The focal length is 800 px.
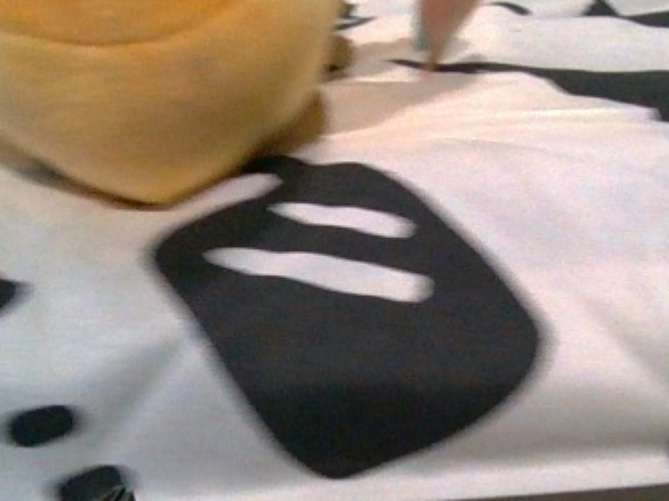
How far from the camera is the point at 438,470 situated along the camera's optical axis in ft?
0.548

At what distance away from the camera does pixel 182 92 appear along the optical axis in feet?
0.640

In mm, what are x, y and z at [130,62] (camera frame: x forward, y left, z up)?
(189, 46, 42)

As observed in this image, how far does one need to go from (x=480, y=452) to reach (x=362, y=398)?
0.095ft

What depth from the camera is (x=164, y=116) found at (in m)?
0.198

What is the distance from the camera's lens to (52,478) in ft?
0.540

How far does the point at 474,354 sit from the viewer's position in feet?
0.541

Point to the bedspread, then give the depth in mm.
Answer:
(594, 252), 183 mm

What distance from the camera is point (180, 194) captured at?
0.209 meters

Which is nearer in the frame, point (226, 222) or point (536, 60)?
point (226, 222)

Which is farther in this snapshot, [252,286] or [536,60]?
[536,60]

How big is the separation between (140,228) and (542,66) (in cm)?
18.8

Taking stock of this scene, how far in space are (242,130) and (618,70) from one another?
0.169 metres

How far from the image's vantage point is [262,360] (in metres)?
0.165

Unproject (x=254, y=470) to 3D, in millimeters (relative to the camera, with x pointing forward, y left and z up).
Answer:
(166, 17, -47)

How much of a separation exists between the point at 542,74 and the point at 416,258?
0.490ft

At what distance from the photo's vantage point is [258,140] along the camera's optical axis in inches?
8.66
